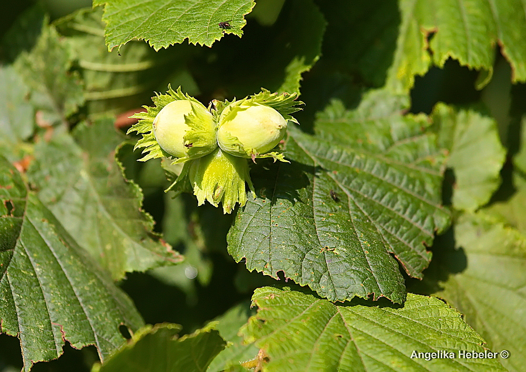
depth reading for the hazelnut cluster: 19.6 centimetres
camera depth of the green hazelnut at (x=250, y=129): 19.1 centimetres
the green hazelnut at (x=250, y=129) - width: 1.5 centimetres
true length of the hazelnut cluster: 4.4 centimetres
